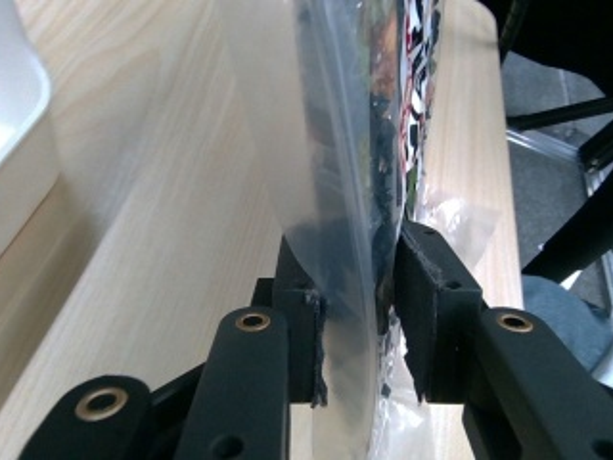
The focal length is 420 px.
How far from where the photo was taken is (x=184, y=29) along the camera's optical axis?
0.260 metres

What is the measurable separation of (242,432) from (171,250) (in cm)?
14.8

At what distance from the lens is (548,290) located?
0.315 meters

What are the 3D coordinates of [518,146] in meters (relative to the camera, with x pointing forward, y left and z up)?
(1.165, -0.607, 0.239)

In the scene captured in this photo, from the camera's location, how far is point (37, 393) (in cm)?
14.9

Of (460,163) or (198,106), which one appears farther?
(460,163)

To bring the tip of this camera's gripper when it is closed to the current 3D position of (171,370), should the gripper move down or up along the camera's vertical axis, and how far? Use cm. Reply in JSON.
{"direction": "down", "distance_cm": 4.7}

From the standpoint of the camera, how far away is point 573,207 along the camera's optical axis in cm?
110.3

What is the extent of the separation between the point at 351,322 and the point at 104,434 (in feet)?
0.160

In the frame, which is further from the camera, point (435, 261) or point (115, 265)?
point (115, 265)

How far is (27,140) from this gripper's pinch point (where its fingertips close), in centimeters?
12.1

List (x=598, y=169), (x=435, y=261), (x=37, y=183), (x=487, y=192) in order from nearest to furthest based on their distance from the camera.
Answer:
1. (x=435, y=261)
2. (x=37, y=183)
3. (x=487, y=192)
4. (x=598, y=169)

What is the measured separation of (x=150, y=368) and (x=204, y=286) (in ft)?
0.128

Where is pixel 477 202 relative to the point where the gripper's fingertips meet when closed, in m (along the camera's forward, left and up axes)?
(0.140, -0.092, 0.025)

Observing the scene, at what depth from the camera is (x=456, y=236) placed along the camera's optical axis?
0.233 meters

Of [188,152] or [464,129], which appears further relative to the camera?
[464,129]

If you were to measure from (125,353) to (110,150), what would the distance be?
3.92 inches

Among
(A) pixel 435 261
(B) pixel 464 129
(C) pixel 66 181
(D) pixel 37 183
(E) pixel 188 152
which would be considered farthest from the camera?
(B) pixel 464 129

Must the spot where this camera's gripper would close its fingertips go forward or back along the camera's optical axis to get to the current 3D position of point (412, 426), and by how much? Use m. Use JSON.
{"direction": "forward", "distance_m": 0.062}

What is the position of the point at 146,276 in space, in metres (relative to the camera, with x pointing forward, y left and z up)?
(0.179, 0.068, -0.020)

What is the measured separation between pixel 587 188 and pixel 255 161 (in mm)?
1246

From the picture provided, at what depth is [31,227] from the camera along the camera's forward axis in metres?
0.177

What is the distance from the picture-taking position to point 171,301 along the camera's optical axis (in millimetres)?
176

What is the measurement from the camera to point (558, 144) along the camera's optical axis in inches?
47.22

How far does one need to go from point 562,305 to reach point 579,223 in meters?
0.163

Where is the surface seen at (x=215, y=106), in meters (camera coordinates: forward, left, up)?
(0.235, 0.051, 0.069)

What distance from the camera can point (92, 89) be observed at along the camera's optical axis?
22.0cm
